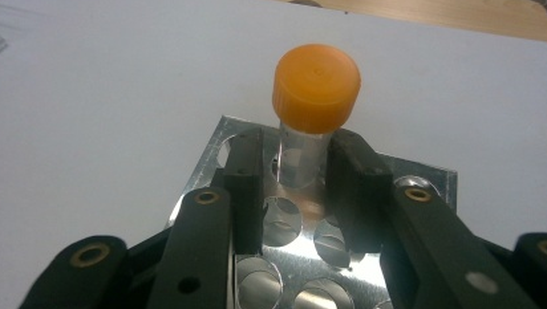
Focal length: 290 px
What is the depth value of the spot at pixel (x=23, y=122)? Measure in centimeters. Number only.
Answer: 22.7
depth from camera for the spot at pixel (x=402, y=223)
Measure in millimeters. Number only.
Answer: 64
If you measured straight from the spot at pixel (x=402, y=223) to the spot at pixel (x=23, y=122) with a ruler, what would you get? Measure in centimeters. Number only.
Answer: 28.2
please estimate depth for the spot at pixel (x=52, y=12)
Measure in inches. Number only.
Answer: 11.8
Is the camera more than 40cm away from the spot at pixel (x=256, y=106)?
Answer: no
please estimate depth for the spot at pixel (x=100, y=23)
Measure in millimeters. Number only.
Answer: 287
